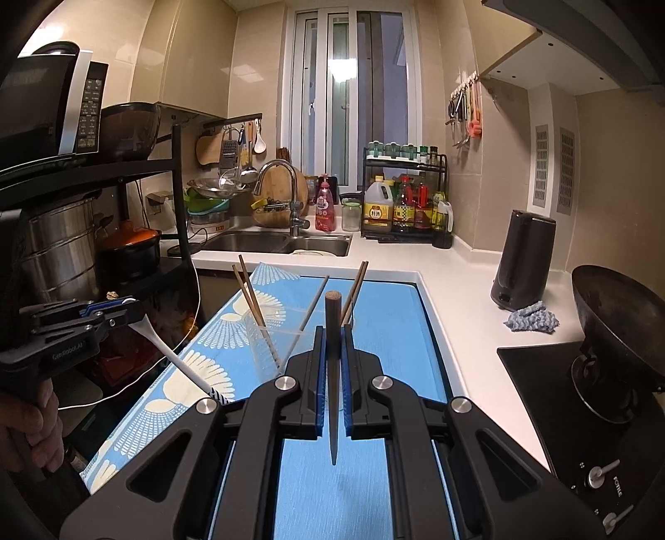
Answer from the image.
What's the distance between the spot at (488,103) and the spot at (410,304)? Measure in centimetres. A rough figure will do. 75 cm
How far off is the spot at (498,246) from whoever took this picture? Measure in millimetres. 797 mm
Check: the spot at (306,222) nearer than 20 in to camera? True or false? false
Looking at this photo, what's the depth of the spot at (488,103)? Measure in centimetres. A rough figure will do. 61 cm
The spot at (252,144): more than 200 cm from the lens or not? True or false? false
